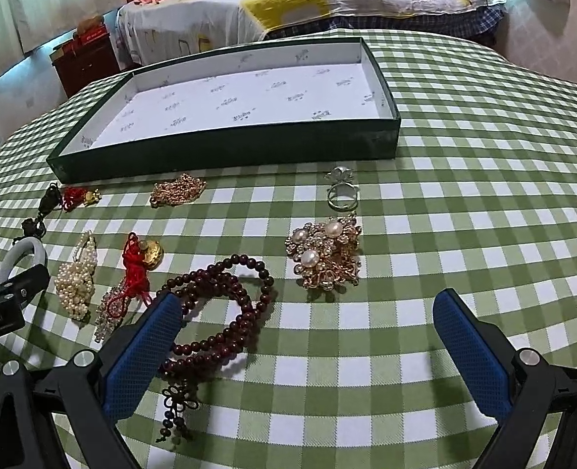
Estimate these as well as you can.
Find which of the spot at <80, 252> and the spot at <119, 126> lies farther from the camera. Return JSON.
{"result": "spot at <119, 126>"}
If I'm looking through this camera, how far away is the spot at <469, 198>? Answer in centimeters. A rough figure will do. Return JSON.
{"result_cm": 18}
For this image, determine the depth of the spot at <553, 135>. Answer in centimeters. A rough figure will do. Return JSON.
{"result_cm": 21}
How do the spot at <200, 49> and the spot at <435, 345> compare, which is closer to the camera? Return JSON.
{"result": "spot at <435, 345>"}
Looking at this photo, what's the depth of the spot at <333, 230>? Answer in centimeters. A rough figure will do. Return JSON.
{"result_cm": 16}
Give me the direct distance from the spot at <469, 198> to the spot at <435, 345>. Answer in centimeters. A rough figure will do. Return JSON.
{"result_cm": 11}
